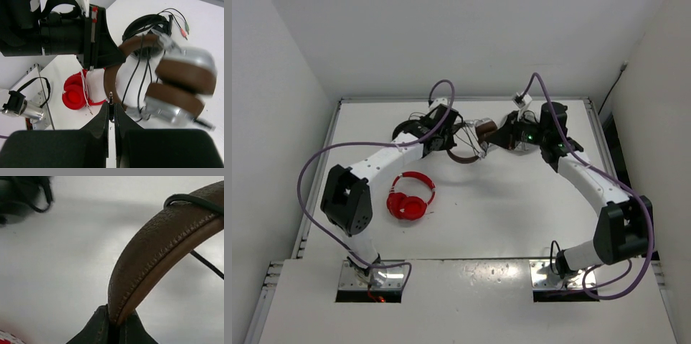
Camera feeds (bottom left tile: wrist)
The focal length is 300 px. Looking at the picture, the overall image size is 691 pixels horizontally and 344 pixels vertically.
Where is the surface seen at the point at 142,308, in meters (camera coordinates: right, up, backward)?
(0.032, -0.051, -0.311)

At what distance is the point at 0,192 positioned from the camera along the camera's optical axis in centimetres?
22.6

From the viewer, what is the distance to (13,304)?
0.299m

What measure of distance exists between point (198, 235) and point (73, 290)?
213 mm

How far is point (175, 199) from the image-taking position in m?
0.121

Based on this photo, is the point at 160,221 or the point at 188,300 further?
the point at 188,300

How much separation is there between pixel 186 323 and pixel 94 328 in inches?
9.02

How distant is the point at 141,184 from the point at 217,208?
8.28 inches

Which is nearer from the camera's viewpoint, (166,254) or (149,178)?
(166,254)

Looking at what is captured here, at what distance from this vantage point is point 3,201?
0.231 metres

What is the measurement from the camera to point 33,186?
0.245 m

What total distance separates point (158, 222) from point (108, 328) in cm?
4.5

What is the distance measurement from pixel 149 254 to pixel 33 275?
0.210 metres

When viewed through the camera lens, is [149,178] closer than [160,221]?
No

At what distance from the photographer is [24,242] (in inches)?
11.73

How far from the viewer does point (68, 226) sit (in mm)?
302

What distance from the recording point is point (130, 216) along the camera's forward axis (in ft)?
1.008

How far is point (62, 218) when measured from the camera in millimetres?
301

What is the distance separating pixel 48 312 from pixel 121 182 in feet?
0.490

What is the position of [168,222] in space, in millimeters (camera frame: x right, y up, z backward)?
(22, 14, -114)

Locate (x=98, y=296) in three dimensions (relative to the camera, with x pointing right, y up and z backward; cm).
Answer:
(-1.4, -3.7, -30.7)
